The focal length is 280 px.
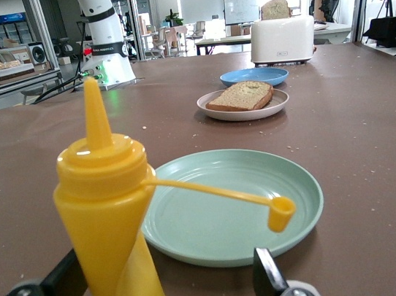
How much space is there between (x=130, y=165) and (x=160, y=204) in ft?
0.740

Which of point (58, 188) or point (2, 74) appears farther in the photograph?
point (2, 74)

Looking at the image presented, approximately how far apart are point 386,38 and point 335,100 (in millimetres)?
879

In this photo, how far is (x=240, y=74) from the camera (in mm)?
919

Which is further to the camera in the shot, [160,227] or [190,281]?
[160,227]

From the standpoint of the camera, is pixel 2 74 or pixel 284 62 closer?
pixel 284 62

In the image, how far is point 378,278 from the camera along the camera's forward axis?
217 mm

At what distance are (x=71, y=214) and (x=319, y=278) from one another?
202 millimetres

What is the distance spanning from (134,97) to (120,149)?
77.3cm

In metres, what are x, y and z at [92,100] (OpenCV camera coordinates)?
(-0.039, -0.018, 0.104)

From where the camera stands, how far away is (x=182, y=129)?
56.2cm

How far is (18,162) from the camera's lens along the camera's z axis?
0.492 m

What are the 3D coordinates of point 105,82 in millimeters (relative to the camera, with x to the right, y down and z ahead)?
(-334, -234, 1006)

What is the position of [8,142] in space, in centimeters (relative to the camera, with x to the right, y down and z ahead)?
(-40.4, -1.2, 59.1)

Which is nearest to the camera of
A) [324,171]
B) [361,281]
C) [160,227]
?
[361,281]

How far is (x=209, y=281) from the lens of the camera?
0.228 m

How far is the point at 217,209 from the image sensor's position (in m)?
0.306

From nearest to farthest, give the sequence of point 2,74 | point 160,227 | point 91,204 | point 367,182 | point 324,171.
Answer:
1. point 91,204
2. point 160,227
3. point 367,182
4. point 324,171
5. point 2,74

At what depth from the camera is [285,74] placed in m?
0.832

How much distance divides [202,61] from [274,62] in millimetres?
409

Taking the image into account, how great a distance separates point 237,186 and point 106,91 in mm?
774

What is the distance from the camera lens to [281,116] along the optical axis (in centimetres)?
57.0

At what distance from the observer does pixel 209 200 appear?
32.3 cm
